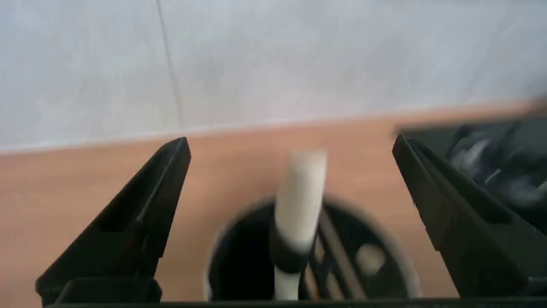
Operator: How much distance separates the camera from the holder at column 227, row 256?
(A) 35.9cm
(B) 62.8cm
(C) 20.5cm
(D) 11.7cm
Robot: (C)
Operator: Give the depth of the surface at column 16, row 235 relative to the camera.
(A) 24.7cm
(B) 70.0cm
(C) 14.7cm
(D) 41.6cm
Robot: (D)
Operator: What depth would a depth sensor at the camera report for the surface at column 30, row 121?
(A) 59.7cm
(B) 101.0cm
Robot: (A)
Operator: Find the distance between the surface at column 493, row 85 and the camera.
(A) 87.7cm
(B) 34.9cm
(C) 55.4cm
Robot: (A)
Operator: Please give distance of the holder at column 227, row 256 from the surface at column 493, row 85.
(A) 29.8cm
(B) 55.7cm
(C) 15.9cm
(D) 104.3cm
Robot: (D)
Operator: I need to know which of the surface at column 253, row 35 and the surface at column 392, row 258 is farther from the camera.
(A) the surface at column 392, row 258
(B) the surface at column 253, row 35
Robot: (B)
